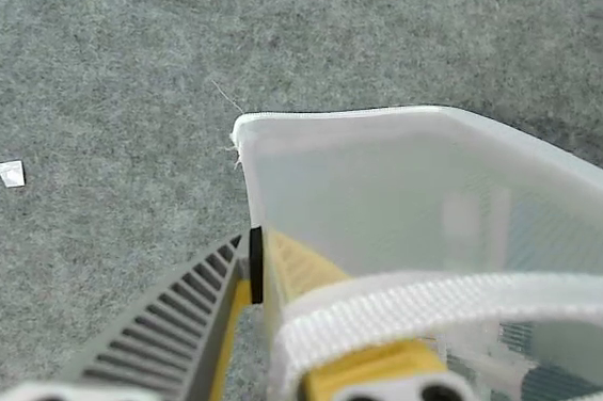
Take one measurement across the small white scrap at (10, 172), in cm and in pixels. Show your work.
Physical size ≈ 1.5 cm
Endpoints: (9, 161), (13, 187)
Size in the image = √((13 - 9)² + (187 - 161)²) = 26 px
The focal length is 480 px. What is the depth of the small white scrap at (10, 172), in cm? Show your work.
Distance from the camera = focal length × physical size / size in the image = 480 × 1.5 / 26 = 27.7 cm
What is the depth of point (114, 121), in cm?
26.7
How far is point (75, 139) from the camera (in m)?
0.27
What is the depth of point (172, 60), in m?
0.27
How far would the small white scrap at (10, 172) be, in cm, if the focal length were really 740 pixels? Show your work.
Distance from the camera = focal length × physical size / size in the image = 740 × 1.5 / 26 = 42.7 cm
